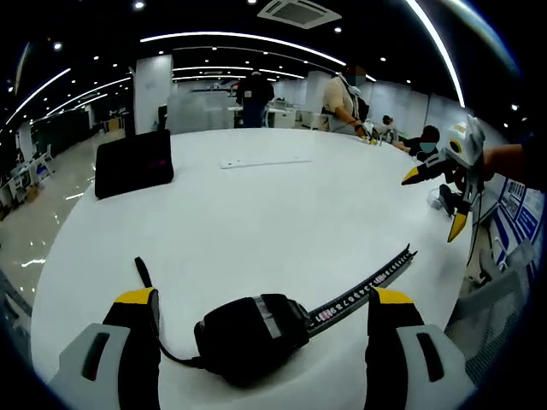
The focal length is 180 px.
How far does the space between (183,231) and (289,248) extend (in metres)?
0.172

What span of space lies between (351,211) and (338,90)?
1.352 metres

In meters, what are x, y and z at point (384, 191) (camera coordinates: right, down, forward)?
(0.351, -0.052, 0.479)

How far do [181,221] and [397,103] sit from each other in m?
6.455

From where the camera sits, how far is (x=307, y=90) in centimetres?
543.7

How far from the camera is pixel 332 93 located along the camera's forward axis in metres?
1.226

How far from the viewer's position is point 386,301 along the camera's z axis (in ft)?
0.270

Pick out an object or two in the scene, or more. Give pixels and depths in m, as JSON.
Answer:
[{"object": "blade", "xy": [364, 291], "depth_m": 0.192}, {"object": "case", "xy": [253, 333], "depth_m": 0.085}, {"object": "strap", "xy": [141, 273], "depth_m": 0.183}]

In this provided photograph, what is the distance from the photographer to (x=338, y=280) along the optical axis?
8.61 inches

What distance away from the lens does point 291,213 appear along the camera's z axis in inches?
13.42

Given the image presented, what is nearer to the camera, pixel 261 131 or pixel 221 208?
pixel 221 208

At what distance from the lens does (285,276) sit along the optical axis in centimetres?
22.2

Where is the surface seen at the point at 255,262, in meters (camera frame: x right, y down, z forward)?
(-0.020, 0.073, 0.237)

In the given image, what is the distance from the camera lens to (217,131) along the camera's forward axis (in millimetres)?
932

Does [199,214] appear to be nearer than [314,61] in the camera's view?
Yes

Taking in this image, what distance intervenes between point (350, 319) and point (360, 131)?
4.753 ft

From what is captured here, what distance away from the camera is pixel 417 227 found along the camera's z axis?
336 millimetres

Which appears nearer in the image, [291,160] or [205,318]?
[205,318]
